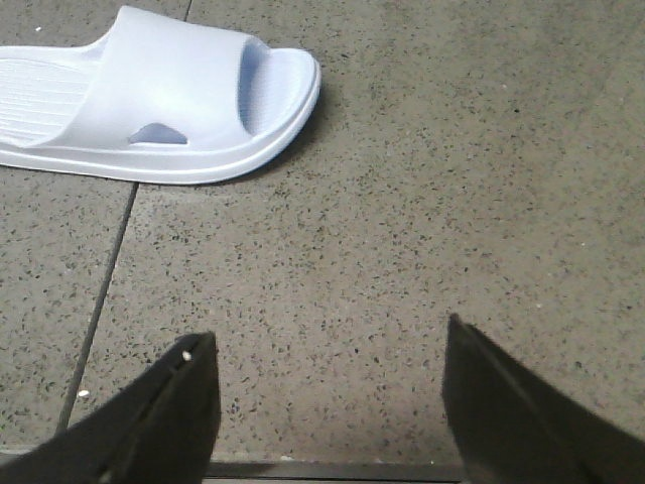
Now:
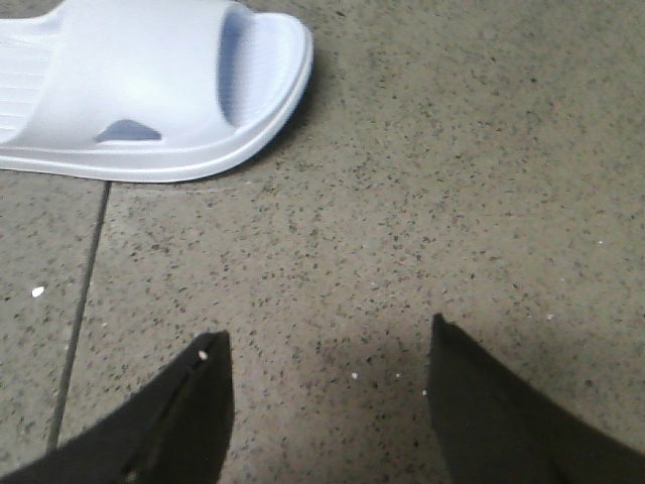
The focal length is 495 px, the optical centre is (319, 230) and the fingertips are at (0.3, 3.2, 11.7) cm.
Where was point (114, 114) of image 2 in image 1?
[146, 118]
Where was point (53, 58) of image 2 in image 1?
[94, 79]
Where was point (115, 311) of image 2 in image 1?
[136, 289]
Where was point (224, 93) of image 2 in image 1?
[242, 107]
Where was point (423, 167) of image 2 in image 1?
[419, 178]
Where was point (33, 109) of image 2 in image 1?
[72, 119]
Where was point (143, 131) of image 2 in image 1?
[171, 135]
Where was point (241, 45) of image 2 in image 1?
[258, 74]
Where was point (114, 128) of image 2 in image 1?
[145, 131]
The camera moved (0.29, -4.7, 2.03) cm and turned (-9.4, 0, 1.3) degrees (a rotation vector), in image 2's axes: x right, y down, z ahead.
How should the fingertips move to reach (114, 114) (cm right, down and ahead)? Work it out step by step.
Match in image 1: (146, 118)
Lens distortion: small
Without the rotation = (146, 118) rotated by (9.4, 0, -1.3) degrees = (133, 33)
Shift in y = 33 − 114 = -81 px
Pixels from centre = 33 − 230 = -197 px
Depth = (focal length × move down − pixels from centre × move ahead) / shift = (495 × (-4.7) − (-197) × 2.03) / (-81) = (-2326.5 − (-399.91)) / (-81) = -1926.59 / (-81) = 23.8 cm
Right of the camera = (x − centre x) × depth / focal length = (114 − 319) × 23.8 / 495 = -9.9 cm
Down from the camera = (y − centre y) × depth / focal length = (114 − 230) × 23.8 / 495 = -5.6 cm
Offset = (right, down, depth) − fingertips = (-9.9, -5.6, 23.8) − (0.3, 3.2, 11.7) = (-10.2, -8.8, 12.1) cm
Is that point where the fingertips would close? no
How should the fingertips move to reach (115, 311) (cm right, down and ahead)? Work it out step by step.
Match in image 1: (136, 289)
Lens distortion: small
Without the rotation = (136, 289) rotated by (9.4, 0, -1.3) degrees = (138, 212)
Shift in y = 212 − 311 = -99 px
Pixels from centre = 212 − 230 = -18 px
Depth = (focal length × move down − pixels from centre × move ahead) / shift = (495 × (-4.7) − (-18) × 2.03) / (-99) = (-2326.5 − (-36.54)) / (-99) = -2289.96 / (-99) = 23.1 cm
Right of the camera = (x − centre x) × depth / focal length = (115 − 319) × 23.1 / 495 = -9.5 cm
Down from the camera = (y − centre y) × depth / focal length = (311 − 230) × 23.1 / 495 = 3.8 cm
Offset = (right, down, depth) − fingertips = (-9.5, 3.8, 23.1) − (0.3, 3.2, 11.7) = (-9.8, 0.6, 11.4) cm
Is that point where the fingertips would close? no
